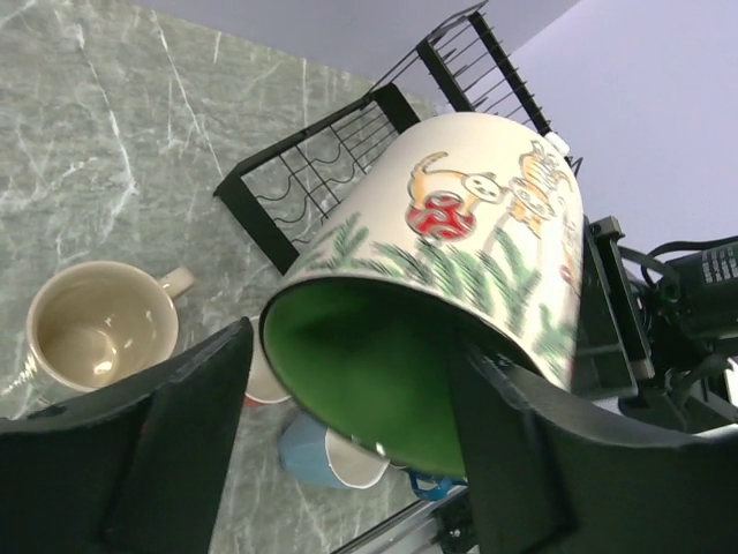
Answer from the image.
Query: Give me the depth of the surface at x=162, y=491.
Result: 8.7 cm
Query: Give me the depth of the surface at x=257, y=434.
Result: 49.4 cm
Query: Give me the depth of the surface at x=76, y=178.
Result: 45.7 cm
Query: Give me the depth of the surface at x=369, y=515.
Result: 55.1 cm
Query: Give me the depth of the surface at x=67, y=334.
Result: 39.5 cm
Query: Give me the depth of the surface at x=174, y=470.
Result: 9.2 cm
